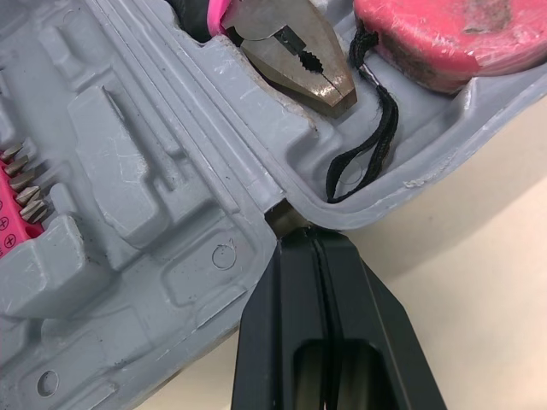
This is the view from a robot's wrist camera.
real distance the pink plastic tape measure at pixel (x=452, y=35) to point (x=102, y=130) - 4.5 inches
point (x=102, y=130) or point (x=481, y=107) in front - Point (x=481, y=107)
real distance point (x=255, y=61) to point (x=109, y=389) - 4.1 inches
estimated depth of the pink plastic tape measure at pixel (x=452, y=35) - 3.6 inches
